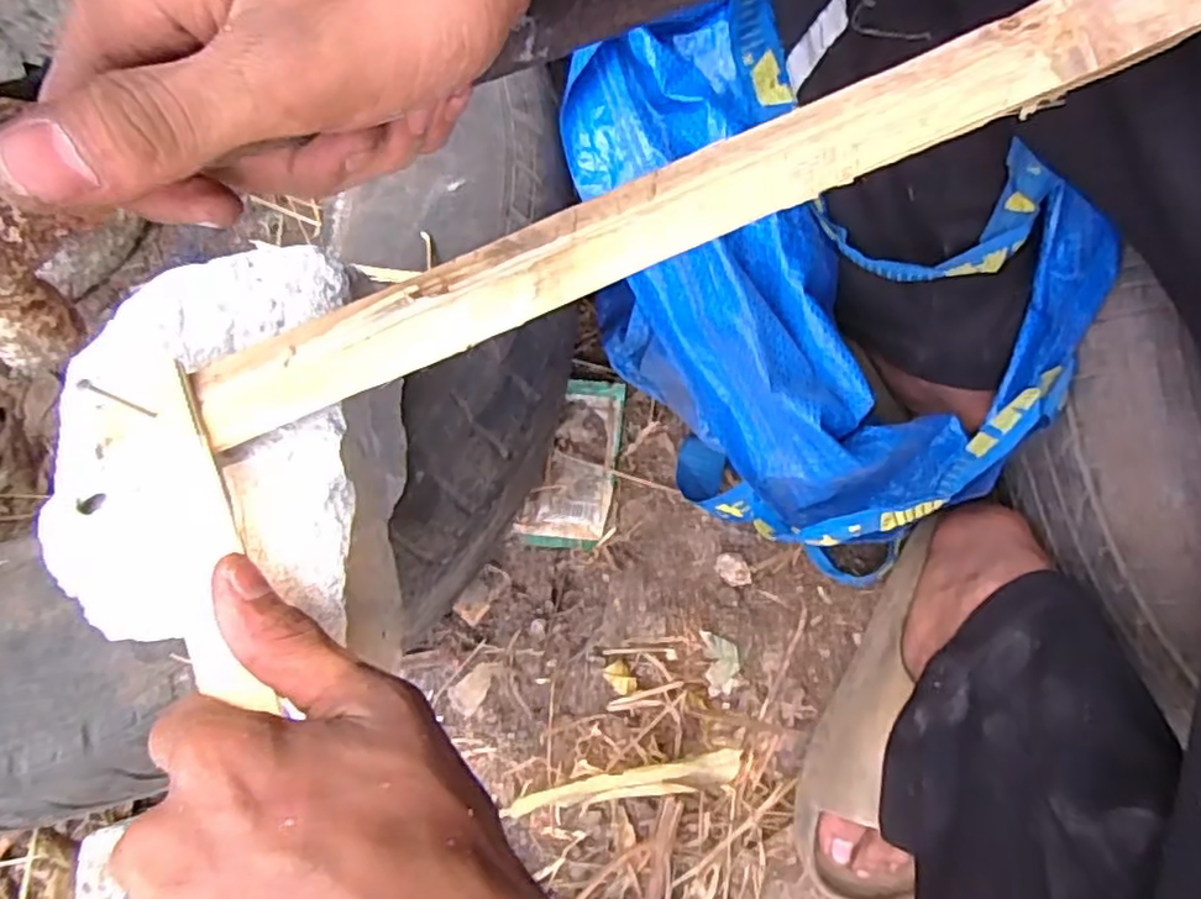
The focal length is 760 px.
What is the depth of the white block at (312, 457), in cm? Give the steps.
Endpoints: (181, 265), (181, 638)
Real size ≈ 13.7 cm
Apparent size = 638 − 265 = 373 px
Distance = focal length × real size ÷ apparent size = 760 × 13.7 ÷ 373 = 27.9 cm
